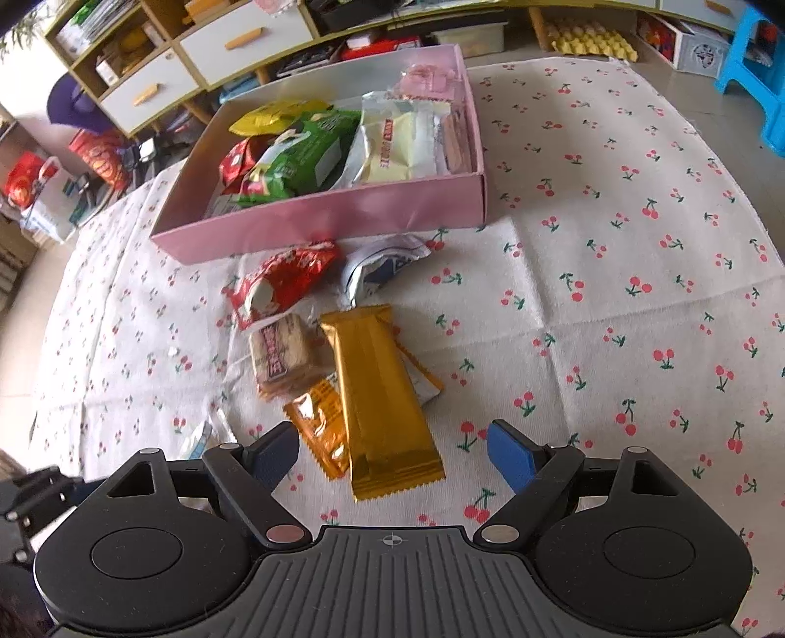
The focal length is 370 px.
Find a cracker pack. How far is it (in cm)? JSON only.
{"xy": [282, 355], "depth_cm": 19.3}
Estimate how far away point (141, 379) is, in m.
0.240
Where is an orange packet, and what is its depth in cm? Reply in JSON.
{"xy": [319, 421], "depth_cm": 18.4}
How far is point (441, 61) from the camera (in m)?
0.264
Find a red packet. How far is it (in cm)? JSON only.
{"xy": [284, 282], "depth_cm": 21.0}
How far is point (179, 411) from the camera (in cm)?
21.9
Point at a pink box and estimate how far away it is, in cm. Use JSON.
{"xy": [314, 221], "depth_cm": 22.0}
